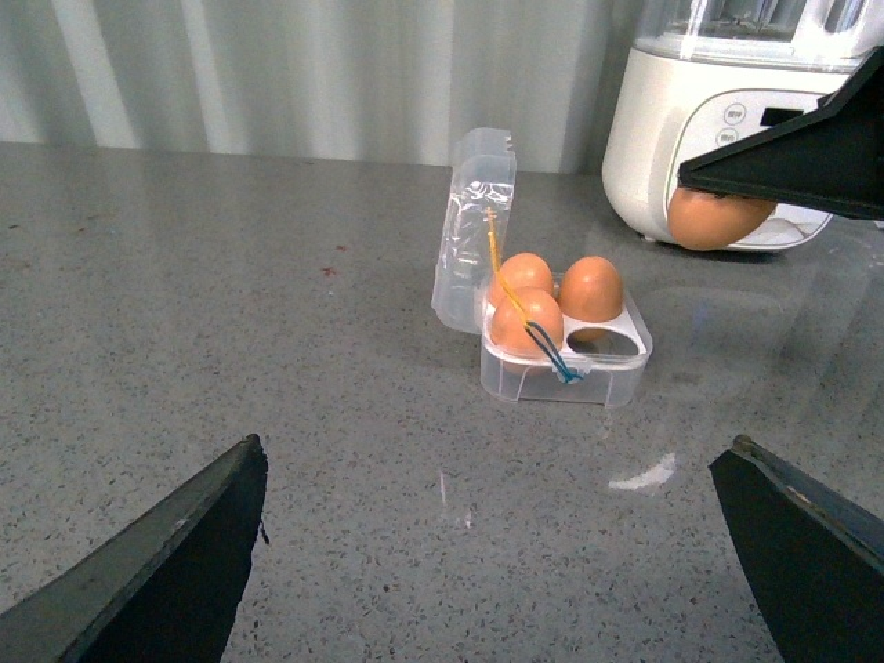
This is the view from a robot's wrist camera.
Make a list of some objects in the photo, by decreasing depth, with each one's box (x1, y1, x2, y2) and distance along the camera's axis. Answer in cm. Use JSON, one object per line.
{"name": "white kitchen appliance", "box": [602, 0, 884, 251], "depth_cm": 44.3}
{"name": "clear plastic egg carton", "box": [481, 291, 652, 407], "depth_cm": 30.7}

